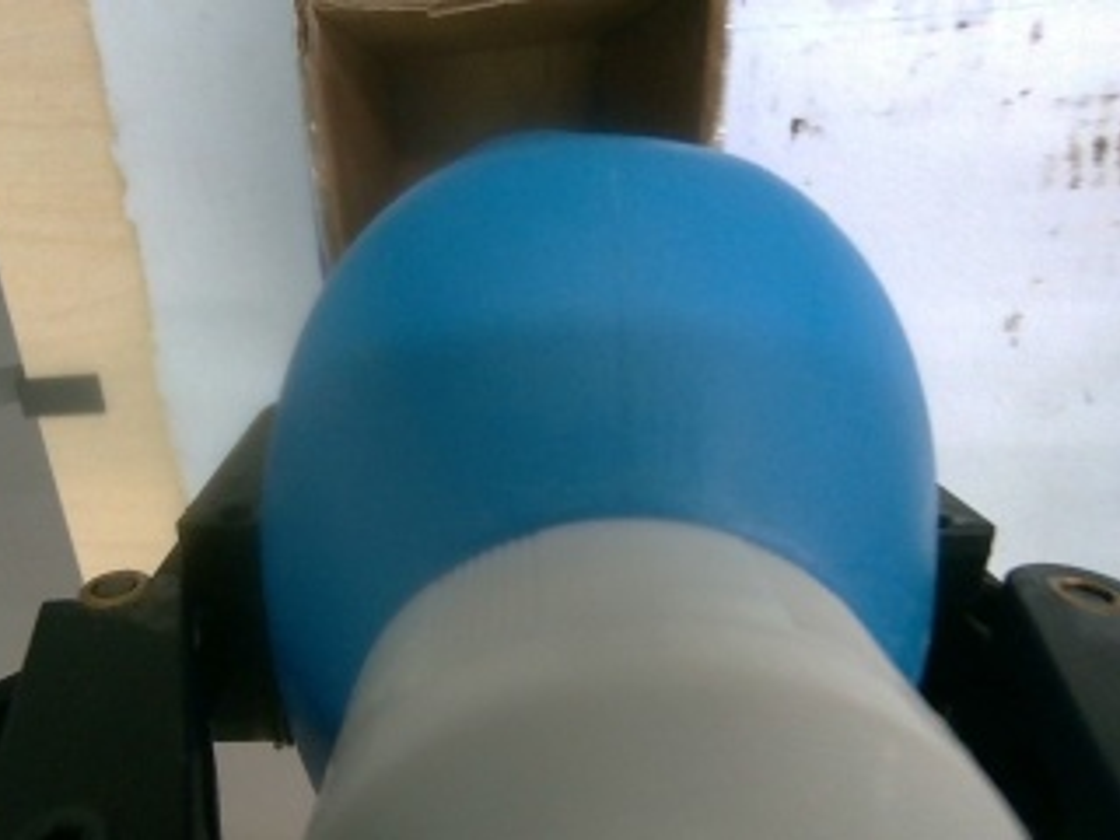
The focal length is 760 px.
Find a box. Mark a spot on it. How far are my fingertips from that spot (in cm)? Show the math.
Where the fingertips would meet: at (538, 463), depth ≈ 11.2 cm
Box: at (435, 75), depth ≈ 32.4 cm
Ahead = object depth − fingertip depth = 32.4 − 11.2 = 21.2 cm
Right of the fingertips ≈ -2.4 cm
Down from the fingertips ≈ -15.4 cm
Total distance = √(ahead² + right² + down²) = √(21.2² + (-2.4)² + (-15.4)²) = 26.3 cm
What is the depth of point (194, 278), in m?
0.367
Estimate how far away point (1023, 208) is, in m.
0.339
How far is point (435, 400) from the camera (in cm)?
7.7
